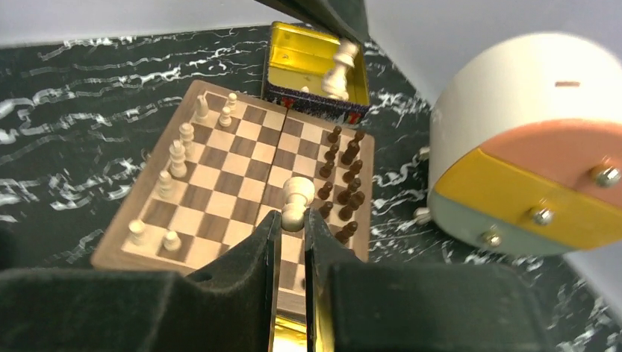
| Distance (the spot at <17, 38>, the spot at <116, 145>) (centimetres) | 24.5 |
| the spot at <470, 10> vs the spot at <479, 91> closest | spot at <479, 91> |
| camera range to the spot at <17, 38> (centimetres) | 46.5 |
